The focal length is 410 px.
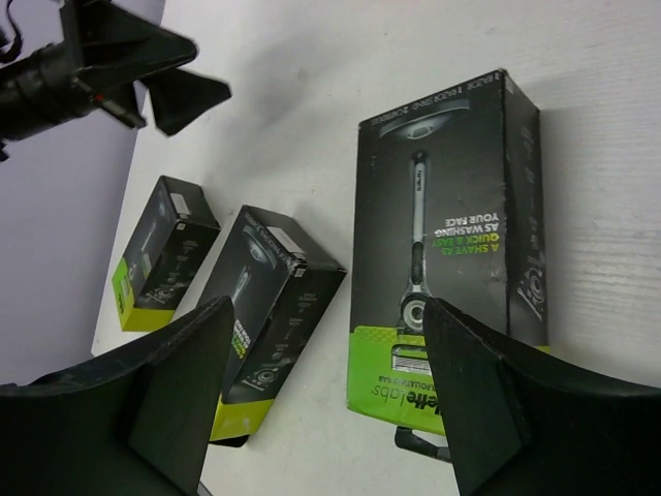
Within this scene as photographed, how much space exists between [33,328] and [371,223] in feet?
2.478

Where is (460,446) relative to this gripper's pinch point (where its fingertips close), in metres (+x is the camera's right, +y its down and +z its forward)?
(0.037, 0.033, -0.044)

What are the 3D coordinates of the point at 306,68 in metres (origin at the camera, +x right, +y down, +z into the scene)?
(-0.022, -0.180, 0.411)

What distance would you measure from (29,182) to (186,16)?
0.395m

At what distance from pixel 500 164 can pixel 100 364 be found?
181 millimetres

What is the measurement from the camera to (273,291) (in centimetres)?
30.2

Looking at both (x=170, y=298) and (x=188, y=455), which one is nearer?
(x=188, y=455)

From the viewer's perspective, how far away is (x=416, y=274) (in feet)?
0.709

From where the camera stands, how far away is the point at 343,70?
370mm

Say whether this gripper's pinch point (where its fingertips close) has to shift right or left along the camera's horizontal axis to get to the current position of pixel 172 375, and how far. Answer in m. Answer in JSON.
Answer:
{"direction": "left", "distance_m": 0.033}

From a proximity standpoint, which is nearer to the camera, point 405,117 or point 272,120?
point 405,117

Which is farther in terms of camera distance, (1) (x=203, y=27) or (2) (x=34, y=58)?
(1) (x=203, y=27)

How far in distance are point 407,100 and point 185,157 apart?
1.271 feet

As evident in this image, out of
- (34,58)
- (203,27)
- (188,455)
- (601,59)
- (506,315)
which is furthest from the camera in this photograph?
(203,27)

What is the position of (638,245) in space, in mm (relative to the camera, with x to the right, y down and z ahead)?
(150, -1, 194)

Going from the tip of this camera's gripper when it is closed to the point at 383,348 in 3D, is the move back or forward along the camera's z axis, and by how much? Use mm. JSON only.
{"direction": "forward", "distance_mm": 75}

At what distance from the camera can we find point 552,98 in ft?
0.766

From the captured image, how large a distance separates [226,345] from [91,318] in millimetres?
785

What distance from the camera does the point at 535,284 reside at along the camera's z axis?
19.9 centimetres

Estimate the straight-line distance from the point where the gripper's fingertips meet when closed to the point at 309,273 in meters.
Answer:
0.153

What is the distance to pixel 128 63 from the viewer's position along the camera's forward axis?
292mm

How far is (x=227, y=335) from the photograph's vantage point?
14.3cm

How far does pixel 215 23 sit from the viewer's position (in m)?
0.591

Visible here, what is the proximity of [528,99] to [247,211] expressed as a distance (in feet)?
0.734

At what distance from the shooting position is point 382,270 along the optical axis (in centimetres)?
23.3

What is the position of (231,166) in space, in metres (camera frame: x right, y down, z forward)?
(-0.116, -0.095, 0.487)

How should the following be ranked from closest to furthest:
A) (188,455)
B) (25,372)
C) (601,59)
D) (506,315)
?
(188,455)
(506,315)
(601,59)
(25,372)
